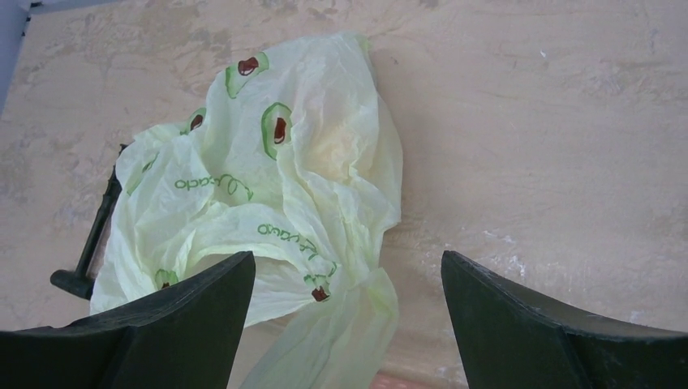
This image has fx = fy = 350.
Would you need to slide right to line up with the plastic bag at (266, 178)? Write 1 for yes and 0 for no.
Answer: 0
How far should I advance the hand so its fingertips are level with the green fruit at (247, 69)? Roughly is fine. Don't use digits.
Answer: Two hundred thirty-eight millimetres.
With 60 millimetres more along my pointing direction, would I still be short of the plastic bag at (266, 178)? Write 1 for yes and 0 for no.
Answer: 1
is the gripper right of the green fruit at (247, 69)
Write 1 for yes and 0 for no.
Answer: 1
